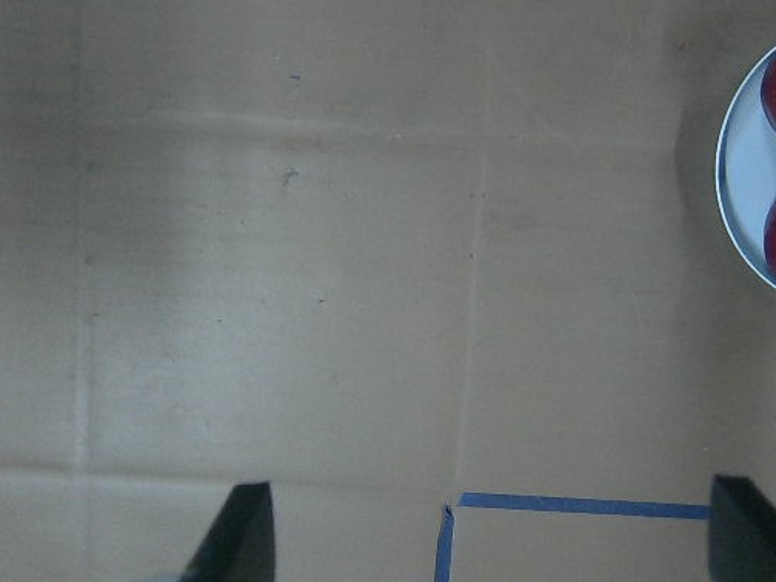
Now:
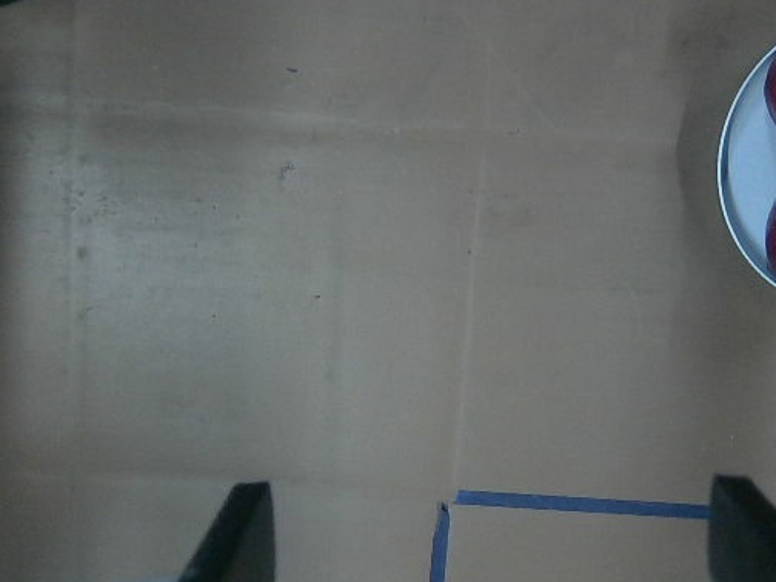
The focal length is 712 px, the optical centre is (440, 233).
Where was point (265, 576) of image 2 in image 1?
on the gripper
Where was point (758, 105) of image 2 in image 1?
[754, 108]
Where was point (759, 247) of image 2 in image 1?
[758, 248]
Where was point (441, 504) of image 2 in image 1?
[445, 506]
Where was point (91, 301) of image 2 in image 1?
[98, 306]
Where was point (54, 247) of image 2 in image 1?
[61, 253]
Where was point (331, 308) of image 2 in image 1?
[335, 312]
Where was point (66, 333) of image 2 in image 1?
[73, 339]
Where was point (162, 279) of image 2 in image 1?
[168, 285]
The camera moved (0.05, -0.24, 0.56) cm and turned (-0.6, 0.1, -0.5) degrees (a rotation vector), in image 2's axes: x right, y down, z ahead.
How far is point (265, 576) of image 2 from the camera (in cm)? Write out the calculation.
Match in image 1: it moves with the camera, so can't triangulate
Estimated depth ≈ 13.9 cm
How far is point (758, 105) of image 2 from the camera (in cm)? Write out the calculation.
Match in image 1: (754, 108)
Lens distortion: small
With the camera's turn undone = (754, 108) rotated by (0.6, -0.1, 0.5) degrees = (754, 103)
Disparity in x = 754 - 758 = -4 px, too small to triangulate
Estimated depth ≈ 43.4 cm
